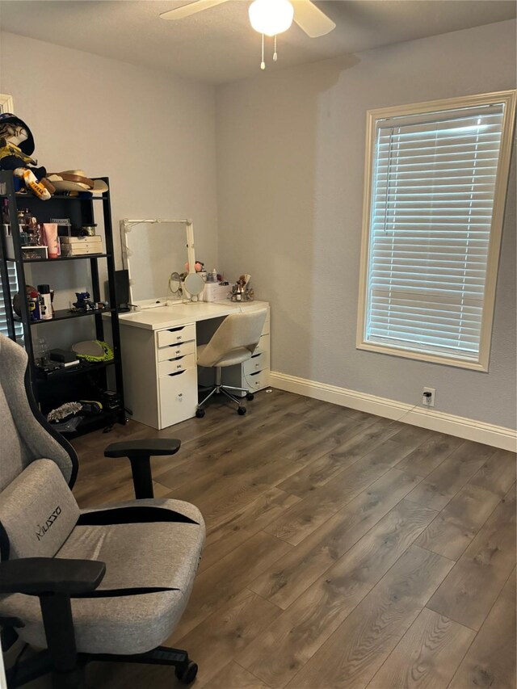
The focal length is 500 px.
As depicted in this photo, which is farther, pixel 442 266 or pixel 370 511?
pixel 442 266

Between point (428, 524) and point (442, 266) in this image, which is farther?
point (442, 266)

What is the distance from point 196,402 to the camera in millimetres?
3758

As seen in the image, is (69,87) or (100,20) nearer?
(100,20)

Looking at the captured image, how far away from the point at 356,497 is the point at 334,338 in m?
1.52

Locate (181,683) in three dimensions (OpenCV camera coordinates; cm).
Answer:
(-25, 109, 161)

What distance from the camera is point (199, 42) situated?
315cm

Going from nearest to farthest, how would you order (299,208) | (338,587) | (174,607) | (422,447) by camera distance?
(174,607) < (338,587) < (422,447) < (299,208)

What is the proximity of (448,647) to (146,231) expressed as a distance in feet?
10.8

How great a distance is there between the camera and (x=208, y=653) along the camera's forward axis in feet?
5.64

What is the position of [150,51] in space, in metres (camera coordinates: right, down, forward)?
(-0.71, -1.94, 3.31)

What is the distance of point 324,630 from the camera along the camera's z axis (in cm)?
181

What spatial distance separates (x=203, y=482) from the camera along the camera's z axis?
2.80 m

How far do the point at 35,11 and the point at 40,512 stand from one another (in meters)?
2.59

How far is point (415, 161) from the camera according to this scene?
330cm

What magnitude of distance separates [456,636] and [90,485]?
192 cm

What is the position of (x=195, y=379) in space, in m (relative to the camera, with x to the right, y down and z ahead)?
(-0.46, 0.26, 3.71)

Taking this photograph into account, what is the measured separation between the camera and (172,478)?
284 cm

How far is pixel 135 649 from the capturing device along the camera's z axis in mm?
1316

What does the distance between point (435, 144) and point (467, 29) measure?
630 mm

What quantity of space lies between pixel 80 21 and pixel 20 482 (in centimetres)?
256

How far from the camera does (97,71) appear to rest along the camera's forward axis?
342cm

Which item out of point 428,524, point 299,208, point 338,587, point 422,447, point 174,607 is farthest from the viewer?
point 299,208
